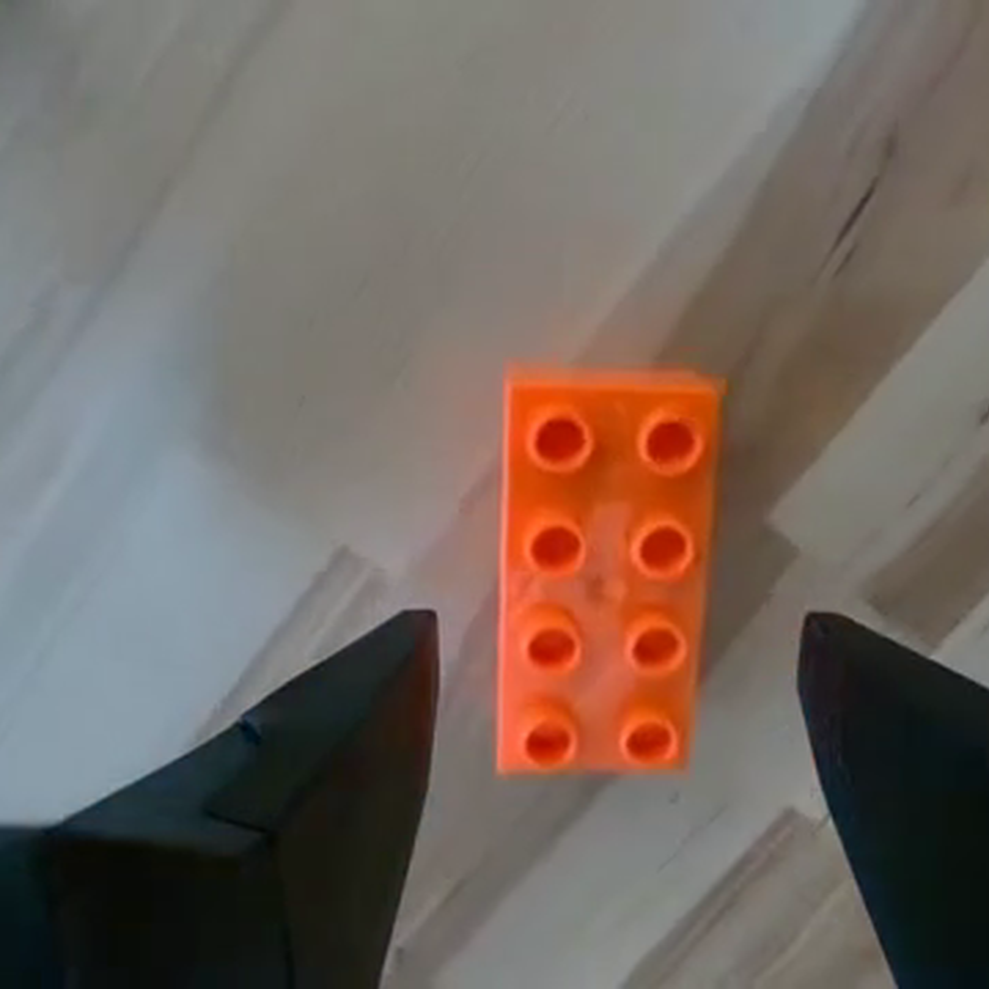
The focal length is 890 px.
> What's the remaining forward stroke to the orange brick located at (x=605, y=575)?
2.7 centimetres.
